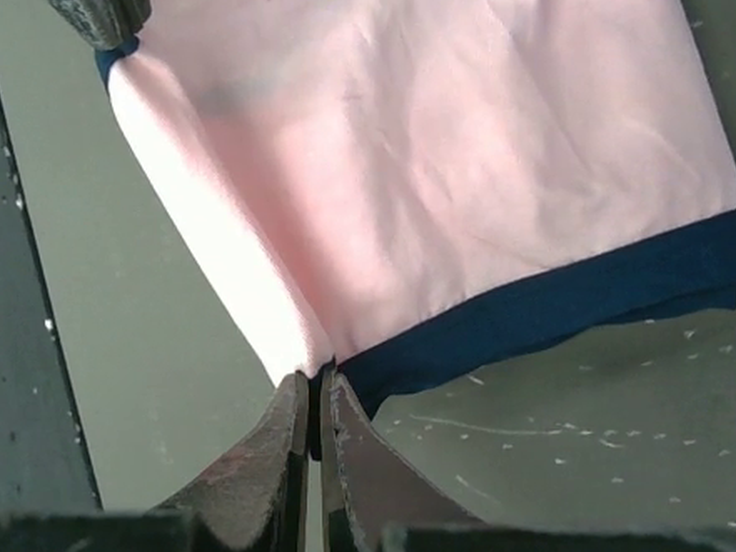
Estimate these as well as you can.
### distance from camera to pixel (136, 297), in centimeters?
About 25.2 centimeters from the camera.

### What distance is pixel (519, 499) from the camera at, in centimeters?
Somewhere near 19.7 centimeters.

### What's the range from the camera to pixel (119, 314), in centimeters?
Looks like 25.6 centimeters.

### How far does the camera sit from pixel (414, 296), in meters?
0.162 meters from the camera.

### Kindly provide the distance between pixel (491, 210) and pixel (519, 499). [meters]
Straight line: 0.092 meters.

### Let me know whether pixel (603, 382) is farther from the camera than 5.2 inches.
yep

